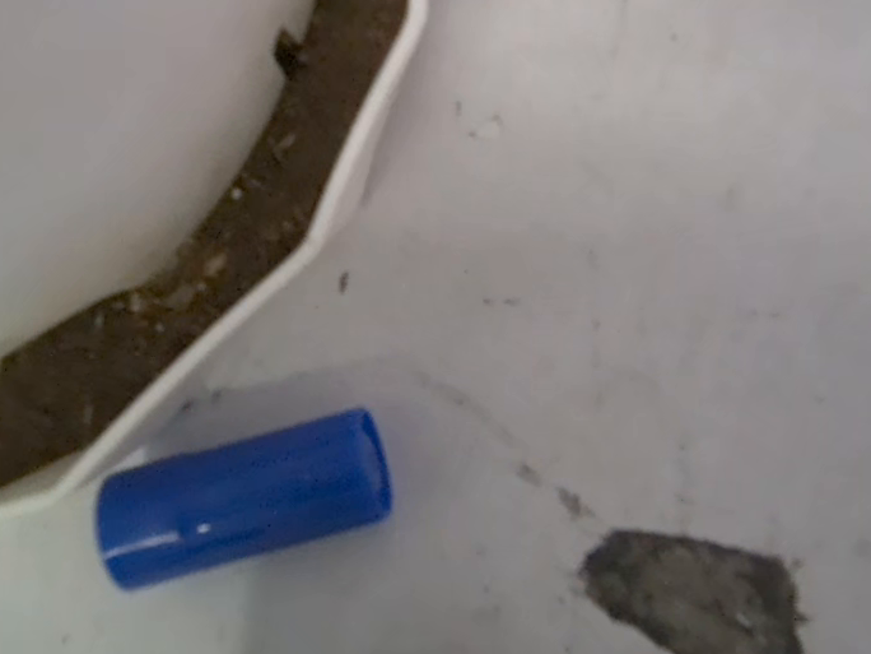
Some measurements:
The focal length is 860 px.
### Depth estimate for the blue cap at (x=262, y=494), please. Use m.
About 0.100m.

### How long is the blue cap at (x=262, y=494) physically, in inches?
About 1.4in.

